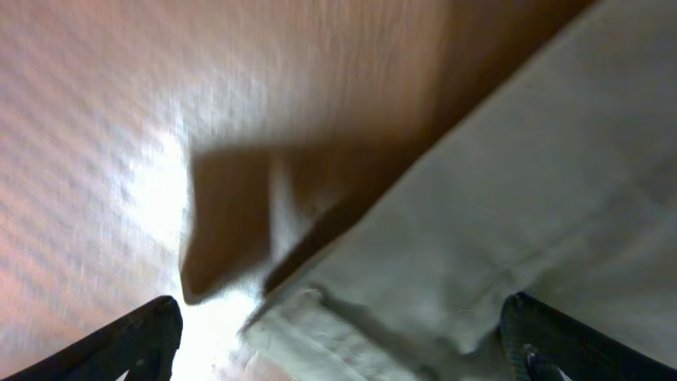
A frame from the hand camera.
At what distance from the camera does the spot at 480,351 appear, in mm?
101

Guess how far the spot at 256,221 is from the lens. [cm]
9.5

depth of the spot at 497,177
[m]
0.087

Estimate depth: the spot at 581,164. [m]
0.085

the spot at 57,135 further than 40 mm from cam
Yes.

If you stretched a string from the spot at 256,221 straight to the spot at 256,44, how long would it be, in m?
0.045

